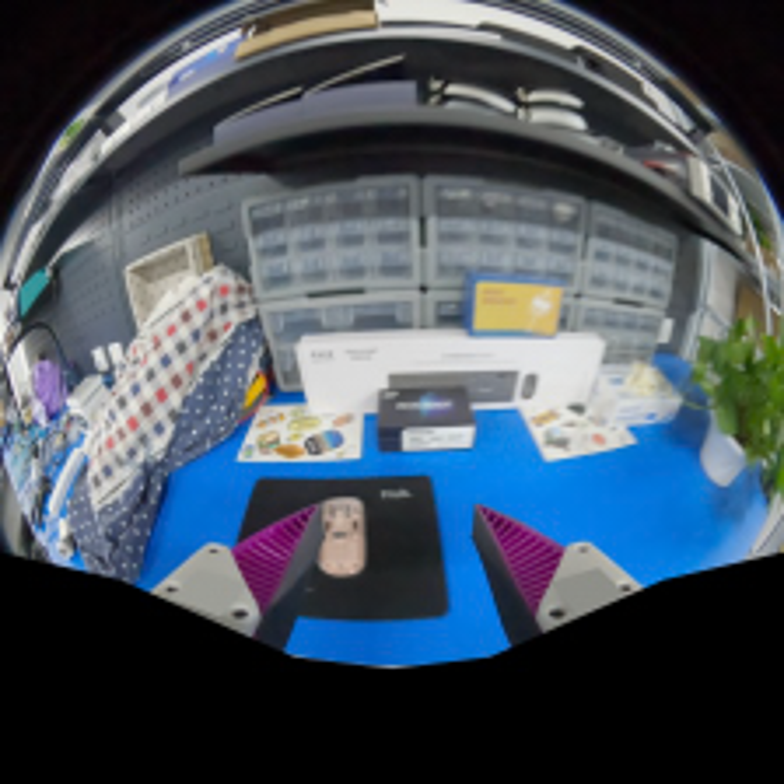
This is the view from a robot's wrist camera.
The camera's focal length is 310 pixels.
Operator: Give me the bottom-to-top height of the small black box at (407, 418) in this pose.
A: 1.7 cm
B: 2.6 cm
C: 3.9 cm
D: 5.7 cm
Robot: D
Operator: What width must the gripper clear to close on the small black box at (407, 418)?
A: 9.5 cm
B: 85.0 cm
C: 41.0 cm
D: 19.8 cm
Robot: A
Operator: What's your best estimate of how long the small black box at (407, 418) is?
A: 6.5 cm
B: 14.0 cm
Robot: B
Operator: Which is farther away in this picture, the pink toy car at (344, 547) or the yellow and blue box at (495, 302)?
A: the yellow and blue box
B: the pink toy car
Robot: A
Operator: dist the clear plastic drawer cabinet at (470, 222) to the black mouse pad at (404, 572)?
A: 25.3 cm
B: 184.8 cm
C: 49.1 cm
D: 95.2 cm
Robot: C
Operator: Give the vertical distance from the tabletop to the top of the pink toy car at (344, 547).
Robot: 2.5 cm
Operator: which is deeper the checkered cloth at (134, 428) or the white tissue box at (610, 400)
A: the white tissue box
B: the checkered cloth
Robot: A
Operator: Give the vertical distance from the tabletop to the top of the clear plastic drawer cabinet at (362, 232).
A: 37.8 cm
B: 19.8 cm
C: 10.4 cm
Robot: A
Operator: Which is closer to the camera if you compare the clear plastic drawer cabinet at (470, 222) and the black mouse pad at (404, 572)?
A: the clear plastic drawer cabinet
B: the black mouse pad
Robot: B
